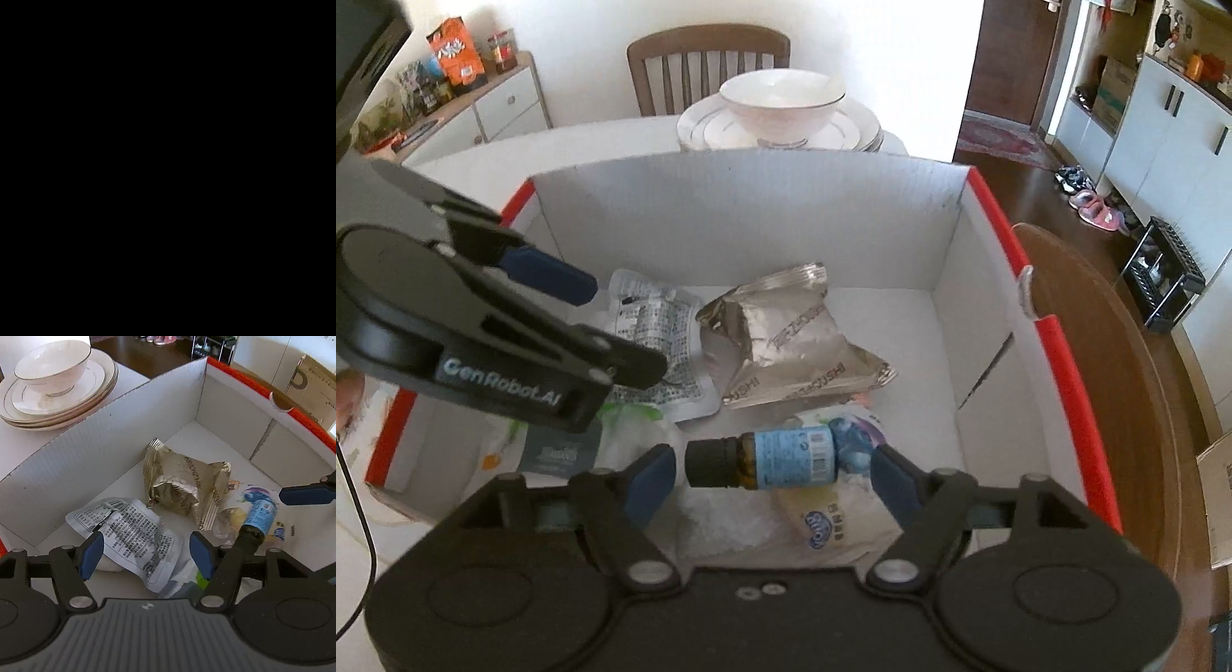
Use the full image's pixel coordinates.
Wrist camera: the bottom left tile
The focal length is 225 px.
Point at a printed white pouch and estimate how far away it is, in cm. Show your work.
Position in the image: (131, 534)
Edges: (113, 561), (153, 512)
Size in pixels = √((153 - 113)² + (561 - 512)²) = 63 px
Actual size ≈ 6.0 cm
Depth = focal length · actual size / size in pixels = 225 · 6.0 / 63 = 21.4 cm
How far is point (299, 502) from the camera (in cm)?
16.3
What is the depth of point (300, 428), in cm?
19.1
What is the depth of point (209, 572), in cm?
9.8
